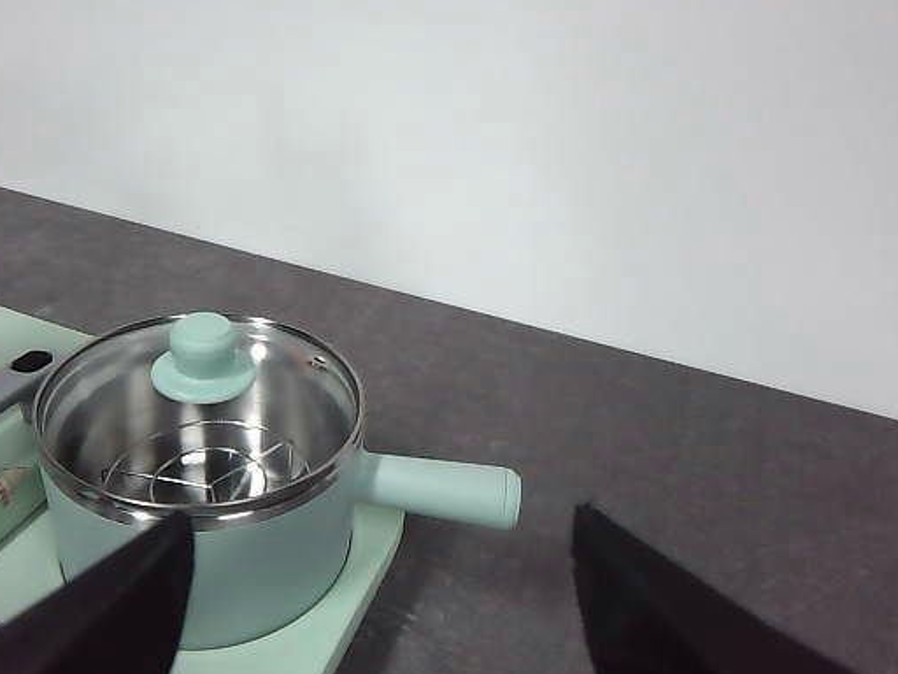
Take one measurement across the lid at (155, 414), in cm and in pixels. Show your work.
Real size ≈ 15.3 cm
Edge pixels: (35, 414), (360, 414)
Size in pixels = 360 - 35 = 325 px
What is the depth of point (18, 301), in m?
0.734
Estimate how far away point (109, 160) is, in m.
0.881
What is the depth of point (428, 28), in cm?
69.4
